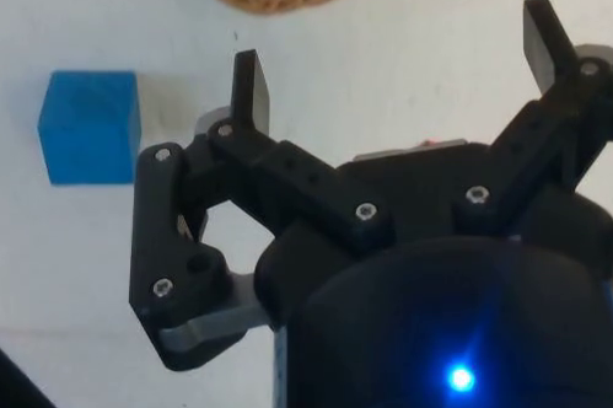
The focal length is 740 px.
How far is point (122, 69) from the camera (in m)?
0.45
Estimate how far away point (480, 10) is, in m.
0.43
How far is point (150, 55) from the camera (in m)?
0.44
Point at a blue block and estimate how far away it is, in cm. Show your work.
Position in the image: (90, 119)
Edge pixels: (89, 71), (89, 183)
Apparent size = 183 − 71 = 112 px
Actual size ≈ 6.6 cm
Depth = focal length × actual size ÷ apparent size = 740 × 6.6 ÷ 112 = 43.6 cm
